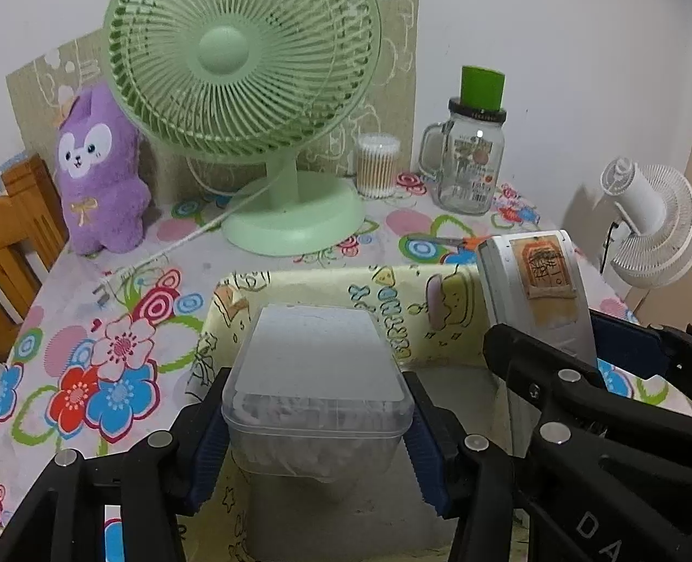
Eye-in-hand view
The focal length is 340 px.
So how far is point column 327, row 316 from the yellow fabric bin at pixel column 366, row 289? Use a full sentence. As the crow flies, point column 327, row 316 to the yellow fabric bin at pixel column 366, row 289 is 4.6 cm.
Estimate the distance from the camera to the yellow fabric bin at pixel column 366, row 289. Use a full sentence. Seen from the camera, the yellow fabric bin at pixel column 366, row 289 lies at a depth of 18.3 cm.
Estimate, in the real 3D scene, the distance from point column 403, row 369 to point column 85, row 463. Use a full sentence. The Euclidean distance from point column 403, row 369 to point column 85, row 463 measures 20.0 cm.
Based on this photo, what's the distance between point column 281, row 393 and point column 362, row 41? Use a full sentence. Going straight from point column 281, row 393 to point column 362, row 41 covers 23.2 cm.
Measure the straight-line distance from point column 437, row 375 to point column 131, row 382. Use a full sentence. As the crow flies, point column 437, row 375 to point column 131, row 382 is 24.2 cm.
Does point column 403, row 369 appear closer to the camera than point column 281, row 393 in this picture? (Y/N) N
Distance of point column 362, row 41 from camera < 45 cm? (Y/N) Y
